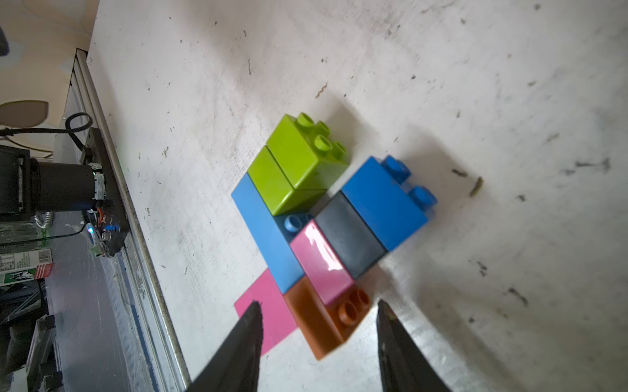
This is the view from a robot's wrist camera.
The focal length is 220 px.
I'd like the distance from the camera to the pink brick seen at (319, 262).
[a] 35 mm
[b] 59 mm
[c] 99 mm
[c] 99 mm
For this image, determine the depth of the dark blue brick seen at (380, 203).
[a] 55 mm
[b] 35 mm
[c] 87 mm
[c] 87 mm
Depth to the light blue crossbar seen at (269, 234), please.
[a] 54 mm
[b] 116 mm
[b] 116 mm
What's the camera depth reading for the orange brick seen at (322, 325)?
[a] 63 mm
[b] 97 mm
[b] 97 mm
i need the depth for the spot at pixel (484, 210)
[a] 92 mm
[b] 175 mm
[a] 92 mm
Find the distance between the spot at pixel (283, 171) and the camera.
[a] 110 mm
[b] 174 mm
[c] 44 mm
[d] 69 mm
[a] 110 mm
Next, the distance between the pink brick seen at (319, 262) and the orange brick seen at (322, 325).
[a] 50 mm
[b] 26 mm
[b] 26 mm
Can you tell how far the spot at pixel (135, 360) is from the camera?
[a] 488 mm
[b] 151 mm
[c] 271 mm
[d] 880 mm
[c] 271 mm
